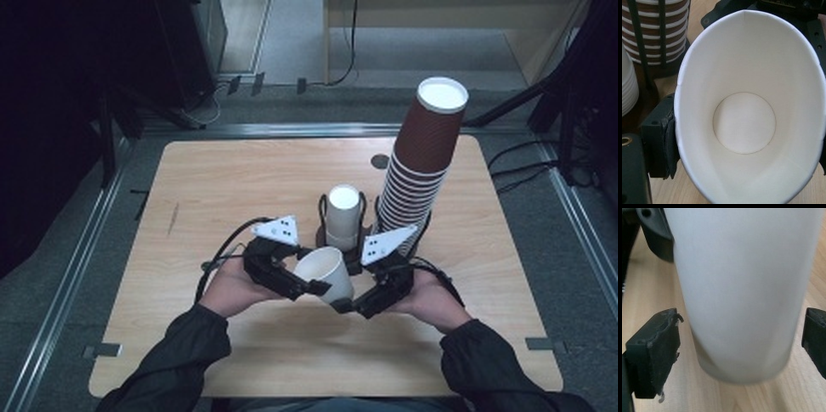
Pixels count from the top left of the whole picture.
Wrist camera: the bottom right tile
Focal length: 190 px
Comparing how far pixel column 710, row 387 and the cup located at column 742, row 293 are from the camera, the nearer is the cup located at column 742, row 293.
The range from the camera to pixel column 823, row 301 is 19.1 cm.
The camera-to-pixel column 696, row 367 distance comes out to 18.2 cm.
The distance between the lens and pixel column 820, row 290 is 20.0 cm.
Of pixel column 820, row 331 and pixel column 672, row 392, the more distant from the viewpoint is pixel column 672, row 392.
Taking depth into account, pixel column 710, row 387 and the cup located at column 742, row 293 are 11.4 cm apart.
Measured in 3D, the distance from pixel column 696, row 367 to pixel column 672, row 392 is 3.1 cm.
